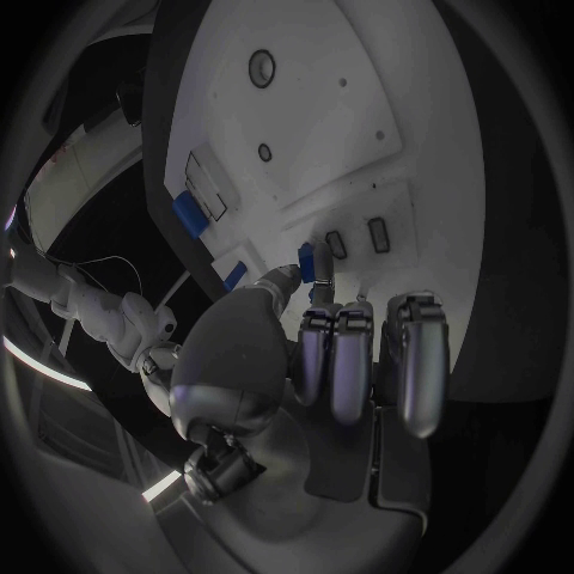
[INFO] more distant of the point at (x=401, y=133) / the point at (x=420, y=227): the point at (x=420, y=227)
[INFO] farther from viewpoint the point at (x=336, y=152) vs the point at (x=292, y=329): the point at (x=292, y=329)
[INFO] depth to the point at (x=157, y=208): 36.0 cm
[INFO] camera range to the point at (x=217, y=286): 43.7 cm
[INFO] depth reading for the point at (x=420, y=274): 10.9 cm
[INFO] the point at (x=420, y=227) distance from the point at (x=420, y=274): 3.5 cm
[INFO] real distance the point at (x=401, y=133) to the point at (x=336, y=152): 4.1 cm
